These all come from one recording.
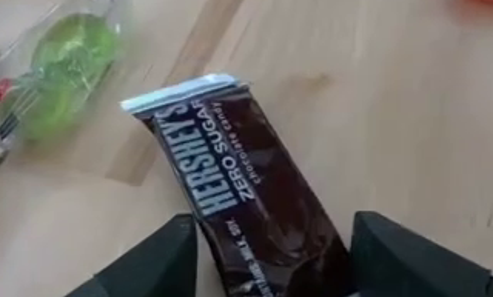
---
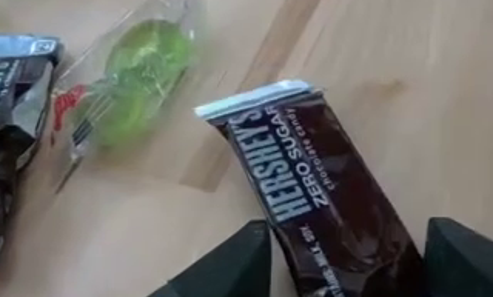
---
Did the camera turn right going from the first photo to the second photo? no
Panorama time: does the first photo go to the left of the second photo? no
